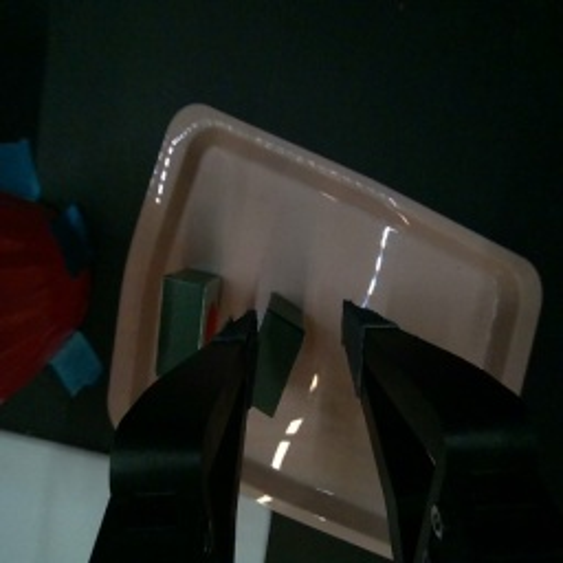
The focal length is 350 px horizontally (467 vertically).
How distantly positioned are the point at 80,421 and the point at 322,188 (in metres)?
0.209

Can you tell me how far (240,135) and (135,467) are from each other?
0.560ft

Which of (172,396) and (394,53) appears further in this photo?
(394,53)

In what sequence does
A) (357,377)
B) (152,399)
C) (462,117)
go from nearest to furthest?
1. (152,399)
2. (357,377)
3. (462,117)

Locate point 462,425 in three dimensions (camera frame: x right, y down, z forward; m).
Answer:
(0.037, 0.022, 0.071)

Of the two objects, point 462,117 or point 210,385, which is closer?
point 210,385

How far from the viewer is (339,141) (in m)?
0.219

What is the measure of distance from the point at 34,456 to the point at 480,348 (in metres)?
0.314

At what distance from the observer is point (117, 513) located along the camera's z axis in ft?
0.224

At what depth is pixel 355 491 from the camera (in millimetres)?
230

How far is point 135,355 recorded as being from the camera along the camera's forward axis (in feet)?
0.714

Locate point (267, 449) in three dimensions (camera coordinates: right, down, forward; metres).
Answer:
(-0.011, 0.087, 0.237)

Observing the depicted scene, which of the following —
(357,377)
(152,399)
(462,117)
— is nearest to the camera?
(152,399)

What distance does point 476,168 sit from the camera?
0.214m

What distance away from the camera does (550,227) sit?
21.2 centimetres

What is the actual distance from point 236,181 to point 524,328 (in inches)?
7.66

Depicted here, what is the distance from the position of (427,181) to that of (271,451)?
0.169m

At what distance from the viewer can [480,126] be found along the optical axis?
212 mm

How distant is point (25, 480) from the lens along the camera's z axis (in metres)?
0.246

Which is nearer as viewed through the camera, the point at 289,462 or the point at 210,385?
the point at 210,385

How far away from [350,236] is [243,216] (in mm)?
71

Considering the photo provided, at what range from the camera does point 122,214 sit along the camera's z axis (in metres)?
0.233

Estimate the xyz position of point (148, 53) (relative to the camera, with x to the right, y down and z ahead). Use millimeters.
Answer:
(-90, -113, 226)
